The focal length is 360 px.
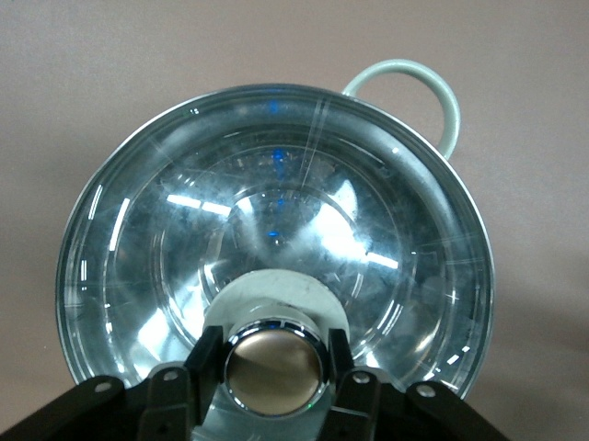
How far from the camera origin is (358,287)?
267mm

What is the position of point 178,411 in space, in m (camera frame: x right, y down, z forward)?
(-0.031, 0.048, 0.091)

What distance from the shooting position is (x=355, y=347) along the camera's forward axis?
243 millimetres

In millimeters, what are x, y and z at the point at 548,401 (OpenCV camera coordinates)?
(259, 184, 366)

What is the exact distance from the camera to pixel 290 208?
26.6 cm

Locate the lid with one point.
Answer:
[277,221]

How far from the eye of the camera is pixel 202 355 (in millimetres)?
133

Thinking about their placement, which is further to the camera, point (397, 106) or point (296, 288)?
point (397, 106)

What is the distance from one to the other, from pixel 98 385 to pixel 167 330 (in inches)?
5.24

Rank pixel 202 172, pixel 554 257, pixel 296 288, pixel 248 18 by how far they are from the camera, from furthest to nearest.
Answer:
pixel 554 257 > pixel 248 18 > pixel 202 172 > pixel 296 288

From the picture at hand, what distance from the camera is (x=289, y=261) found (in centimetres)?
27.3

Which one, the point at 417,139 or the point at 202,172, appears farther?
the point at 202,172

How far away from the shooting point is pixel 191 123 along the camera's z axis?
0.181 metres

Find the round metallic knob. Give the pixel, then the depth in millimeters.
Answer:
[274,368], 140 millimeters

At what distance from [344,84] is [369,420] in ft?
0.910

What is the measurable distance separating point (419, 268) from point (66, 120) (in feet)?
1.015

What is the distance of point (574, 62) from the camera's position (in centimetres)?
31.3

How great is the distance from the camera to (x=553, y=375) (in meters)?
0.361

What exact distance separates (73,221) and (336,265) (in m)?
0.173
